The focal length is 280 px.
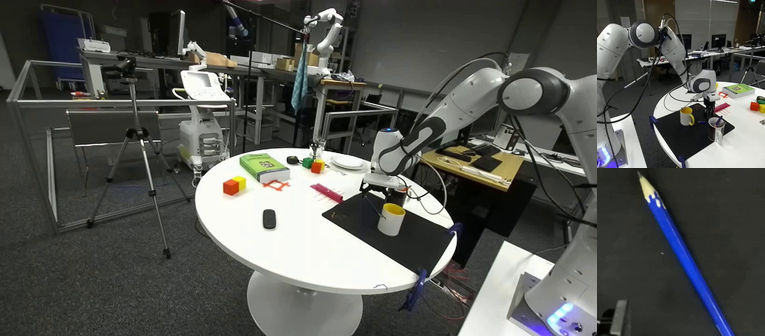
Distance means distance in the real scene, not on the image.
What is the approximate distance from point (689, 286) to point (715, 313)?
1.01 inches

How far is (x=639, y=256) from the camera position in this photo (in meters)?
0.17

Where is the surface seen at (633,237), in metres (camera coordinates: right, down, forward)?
(-0.029, -0.009, 0.169)

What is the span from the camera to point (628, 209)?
0.16 metres

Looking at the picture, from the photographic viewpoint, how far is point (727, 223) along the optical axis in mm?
167

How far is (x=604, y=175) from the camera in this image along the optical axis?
0.15 metres

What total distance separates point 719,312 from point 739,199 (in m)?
0.07

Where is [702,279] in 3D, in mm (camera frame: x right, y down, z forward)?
(13, 18, 178)

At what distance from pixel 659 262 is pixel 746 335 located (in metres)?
0.08

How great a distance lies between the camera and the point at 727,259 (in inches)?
6.92

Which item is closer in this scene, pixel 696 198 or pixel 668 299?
pixel 696 198

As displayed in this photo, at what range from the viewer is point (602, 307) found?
18.8 cm

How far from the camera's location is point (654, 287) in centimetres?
18.2

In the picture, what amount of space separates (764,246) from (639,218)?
0.08 metres

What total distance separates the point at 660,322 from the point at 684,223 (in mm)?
73

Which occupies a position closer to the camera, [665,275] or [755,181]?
[755,181]

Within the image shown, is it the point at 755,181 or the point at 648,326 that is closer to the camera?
the point at 755,181

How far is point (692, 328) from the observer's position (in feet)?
0.64

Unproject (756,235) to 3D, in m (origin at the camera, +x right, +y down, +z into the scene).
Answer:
(0.044, -0.009, 0.170)

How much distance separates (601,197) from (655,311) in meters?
0.08

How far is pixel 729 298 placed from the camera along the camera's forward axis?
186 millimetres
